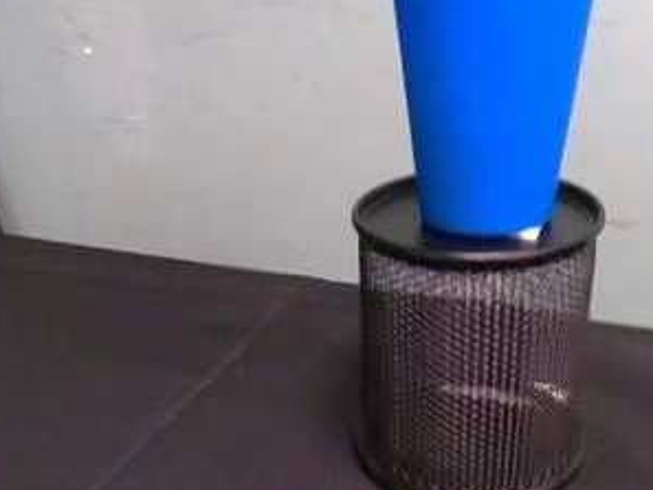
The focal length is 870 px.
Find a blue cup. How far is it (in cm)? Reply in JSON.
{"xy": [491, 25], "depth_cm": 24.4}
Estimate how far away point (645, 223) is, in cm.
66.5
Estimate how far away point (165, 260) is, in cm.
53.6
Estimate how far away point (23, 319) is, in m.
0.472
